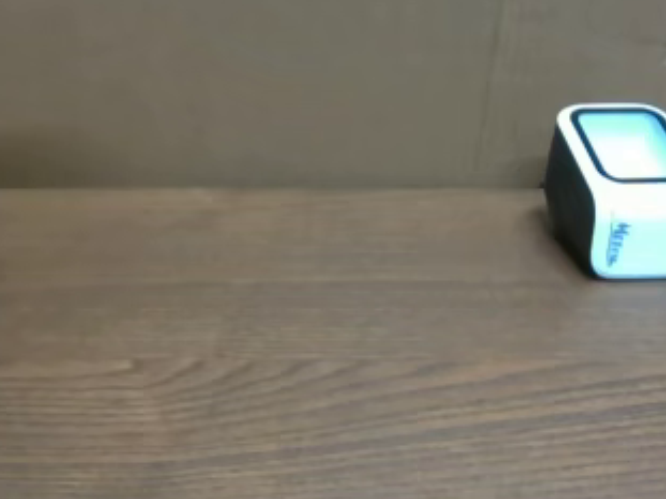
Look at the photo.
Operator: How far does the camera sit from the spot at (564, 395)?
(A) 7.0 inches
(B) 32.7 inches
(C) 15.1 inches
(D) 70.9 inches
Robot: C
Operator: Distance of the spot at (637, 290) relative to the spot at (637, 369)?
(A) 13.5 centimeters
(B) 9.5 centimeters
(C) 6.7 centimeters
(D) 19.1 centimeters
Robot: B
